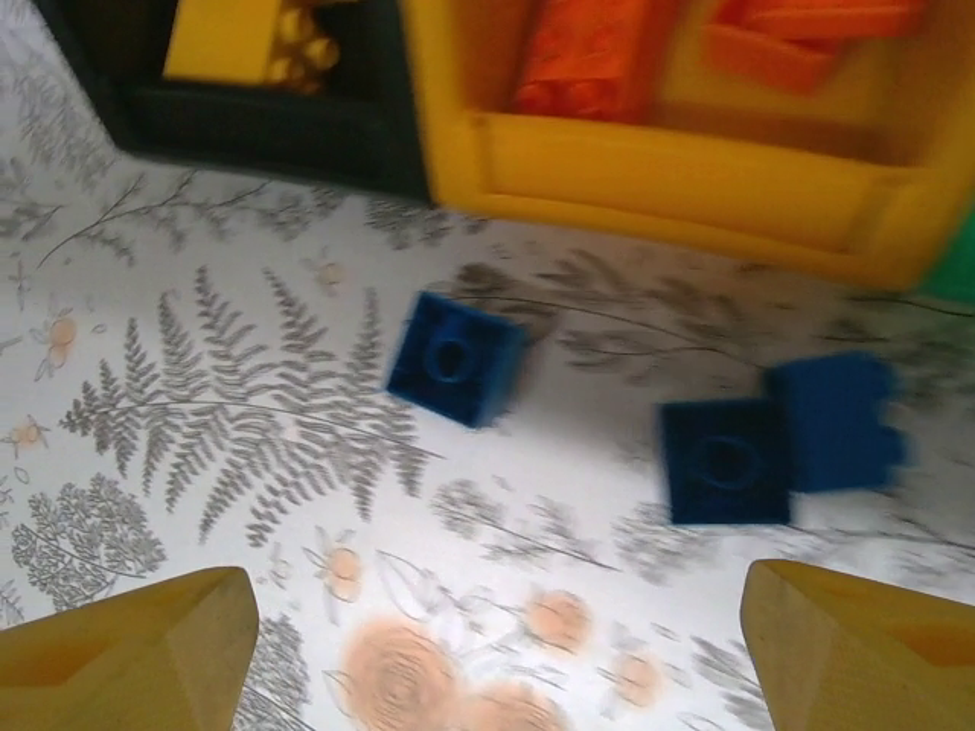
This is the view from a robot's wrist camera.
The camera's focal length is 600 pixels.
Q: Does the blue brick at (725, 448) lie within pixel columns width / 2 to width?
A: yes
Q: If the photo were rotated 180 degrees, would the blue lego at (459, 358) be to the right or left of the blue brick at (725, 448)?
A: right
